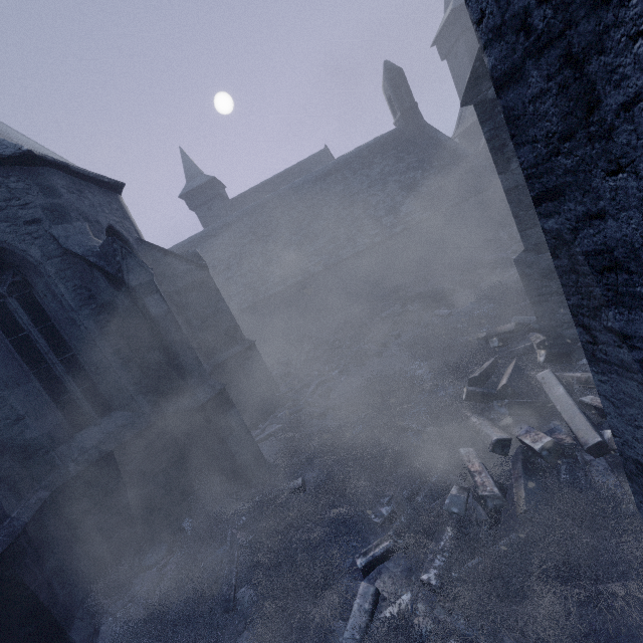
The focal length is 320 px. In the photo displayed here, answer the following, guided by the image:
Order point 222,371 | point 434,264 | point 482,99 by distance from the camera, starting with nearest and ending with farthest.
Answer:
1. point 482,99
2. point 222,371
3. point 434,264

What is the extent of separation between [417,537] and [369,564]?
0.78 m

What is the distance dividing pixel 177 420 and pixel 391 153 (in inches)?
849

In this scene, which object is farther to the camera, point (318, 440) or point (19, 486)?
point (318, 440)

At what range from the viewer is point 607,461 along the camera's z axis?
12.2 ft

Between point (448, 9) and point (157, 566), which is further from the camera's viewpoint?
point (448, 9)

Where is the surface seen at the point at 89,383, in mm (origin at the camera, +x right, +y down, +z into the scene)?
(-4443, 1185, 6168)

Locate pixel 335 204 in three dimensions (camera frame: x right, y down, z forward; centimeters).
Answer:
(88, -755, 2075)

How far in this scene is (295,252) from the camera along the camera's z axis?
19.7 meters

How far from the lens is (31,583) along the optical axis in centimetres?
410

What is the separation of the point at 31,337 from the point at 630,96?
7828mm

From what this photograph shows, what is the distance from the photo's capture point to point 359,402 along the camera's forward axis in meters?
7.71

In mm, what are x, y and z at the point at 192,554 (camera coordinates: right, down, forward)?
(-2169, 3908, 5402)

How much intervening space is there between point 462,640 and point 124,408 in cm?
623

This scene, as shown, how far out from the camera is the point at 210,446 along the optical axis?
243 inches

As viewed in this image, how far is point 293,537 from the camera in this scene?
14.6 feet

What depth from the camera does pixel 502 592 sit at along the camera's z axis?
2.90 metres

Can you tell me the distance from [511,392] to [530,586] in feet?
8.53

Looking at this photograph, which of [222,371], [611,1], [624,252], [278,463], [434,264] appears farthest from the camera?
[434,264]

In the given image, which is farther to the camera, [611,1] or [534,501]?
[534,501]

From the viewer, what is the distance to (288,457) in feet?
22.6

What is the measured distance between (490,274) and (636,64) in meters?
11.9

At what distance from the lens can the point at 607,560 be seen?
113 inches
